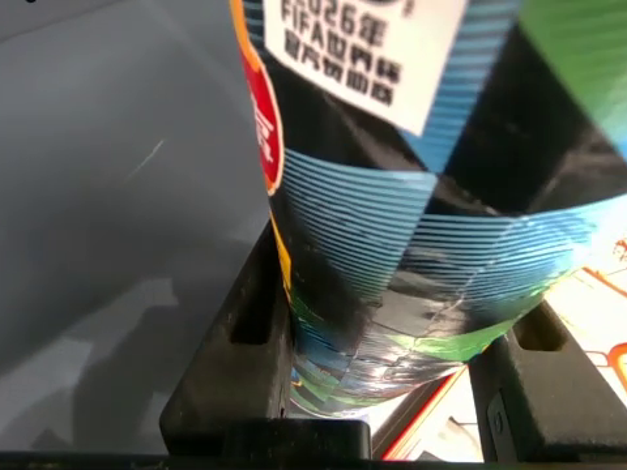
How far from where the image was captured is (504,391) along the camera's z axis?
0.264ft

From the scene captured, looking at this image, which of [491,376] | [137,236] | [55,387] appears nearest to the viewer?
[491,376]

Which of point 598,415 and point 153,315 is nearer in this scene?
point 598,415

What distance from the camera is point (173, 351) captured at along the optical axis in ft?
0.618

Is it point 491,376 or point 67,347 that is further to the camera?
point 67,347

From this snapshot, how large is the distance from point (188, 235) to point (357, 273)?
16.1 cm

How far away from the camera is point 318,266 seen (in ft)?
0.234

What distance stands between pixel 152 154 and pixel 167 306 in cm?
8.3

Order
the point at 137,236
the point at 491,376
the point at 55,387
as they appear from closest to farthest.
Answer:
the point at 491,376 < the point at 55,387 < the point at 137,236

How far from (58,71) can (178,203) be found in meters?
0.102

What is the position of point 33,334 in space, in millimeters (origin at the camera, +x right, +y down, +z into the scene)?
(-115, 41, 182)

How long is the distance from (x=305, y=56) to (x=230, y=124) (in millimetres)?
211

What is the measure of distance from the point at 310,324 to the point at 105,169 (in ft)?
0.582

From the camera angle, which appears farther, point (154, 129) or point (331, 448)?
point (154, 129)

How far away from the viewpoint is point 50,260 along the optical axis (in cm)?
19.6

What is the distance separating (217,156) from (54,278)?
0.318 feet

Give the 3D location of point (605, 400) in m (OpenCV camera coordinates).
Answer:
(0.051, 0.029, 0.071)

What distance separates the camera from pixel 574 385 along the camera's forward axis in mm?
74

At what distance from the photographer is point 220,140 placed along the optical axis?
24.1cm

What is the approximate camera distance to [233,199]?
22.6cm

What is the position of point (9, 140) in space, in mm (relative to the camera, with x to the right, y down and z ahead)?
(-147, -46, 218)

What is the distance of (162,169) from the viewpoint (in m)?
0.226

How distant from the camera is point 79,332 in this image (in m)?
0.185
